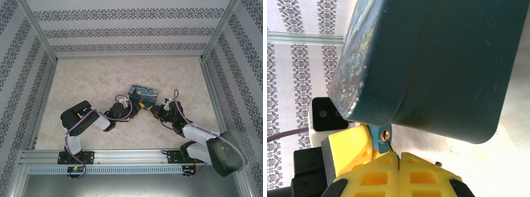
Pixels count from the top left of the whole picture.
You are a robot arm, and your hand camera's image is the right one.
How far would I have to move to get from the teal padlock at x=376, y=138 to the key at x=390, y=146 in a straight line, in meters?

They're about 0.012 m apart.

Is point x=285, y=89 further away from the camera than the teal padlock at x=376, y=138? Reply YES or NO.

YES.

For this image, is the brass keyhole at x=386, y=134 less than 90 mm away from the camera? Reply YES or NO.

NO.

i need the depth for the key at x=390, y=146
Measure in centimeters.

Roughly 11.7 cm from the viewpoint.

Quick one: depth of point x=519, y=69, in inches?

Roughly 4.2 in.

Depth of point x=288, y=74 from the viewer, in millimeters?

Around 726 mm.

